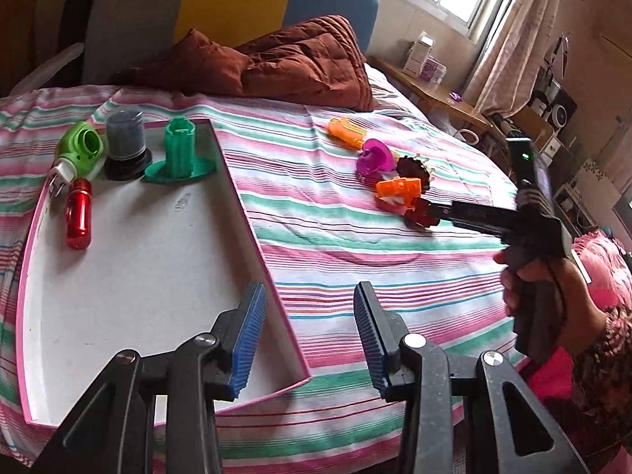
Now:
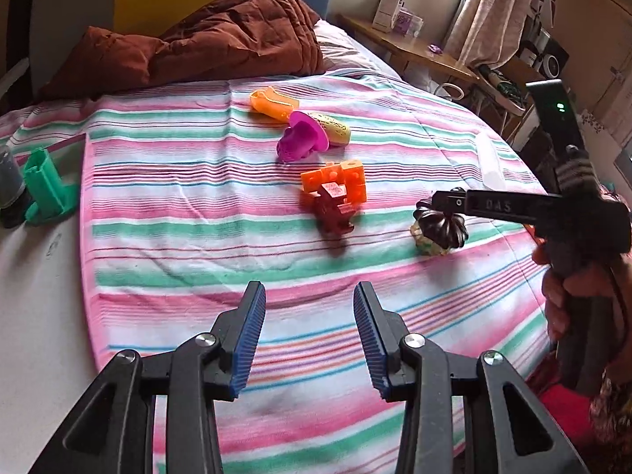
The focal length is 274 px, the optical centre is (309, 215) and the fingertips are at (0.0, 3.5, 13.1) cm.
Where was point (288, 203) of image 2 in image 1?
[369, 202]
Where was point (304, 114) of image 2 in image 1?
[378, 141]
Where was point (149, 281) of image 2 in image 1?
[282, 238]
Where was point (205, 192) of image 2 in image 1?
[311, 185]
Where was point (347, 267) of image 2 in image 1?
[413, 248]
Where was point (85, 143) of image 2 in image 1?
[212, 128]
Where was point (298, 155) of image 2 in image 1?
[370, 171]
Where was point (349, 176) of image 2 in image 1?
[412, 186]
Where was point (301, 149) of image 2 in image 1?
[373, 166]
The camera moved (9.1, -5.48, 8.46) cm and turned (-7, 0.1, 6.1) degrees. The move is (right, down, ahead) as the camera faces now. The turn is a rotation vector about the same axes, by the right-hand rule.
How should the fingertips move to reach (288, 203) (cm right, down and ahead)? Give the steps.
Match in image 1: (369, 202)
Lens distortion: small
Corrected for the turn = (369, 202) rotated by (7, -0.1, -6.1) degrees = (366, 162)
Disparity in x = 366 - 288 = 78 px
Pixels from centre = 366 - 309 = 57 px
Depth = (focal length · move right - pixels from centre · move ahead) / disparity = (274 · 9.1 - 57 · 8.46) / 78 = (2493.4 - 482.22) / 78 = 2011.18 / 78 = 25.8 cm
Right of the camera = (x - centre x) · depth / focal length = (288 - 309) · 25.8 / 274 = -2.0 cm
Down from the camera = (y - centre y) · depth / focal length = (203 - 215) · 25.8 / 274 = -1.1 cm
Offset = (right, down, depth) - fingertips = (-2.0, -1.1, 25.8) - (0.0, 3.5, 13.1) = (-2.0, -4.6, 12.7) cm
Is that point where the fingertips would close? no
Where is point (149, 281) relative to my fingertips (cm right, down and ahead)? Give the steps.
Match in image 1: (282, 238)
Lens distortion: too large to triangulate
Depth ≈ 16.9 cm
Right of the camera ≈ -11.5 cm
Down from the camera ≈ 4.8 cm
Offset = (right, down, depth) - fingertips = (-11.5, 4.8, 16.9) - (0.0, 3.5, 13.1) = (-11.5, 1.3, 3.8) cm
Is that point where the fingertips would close? no
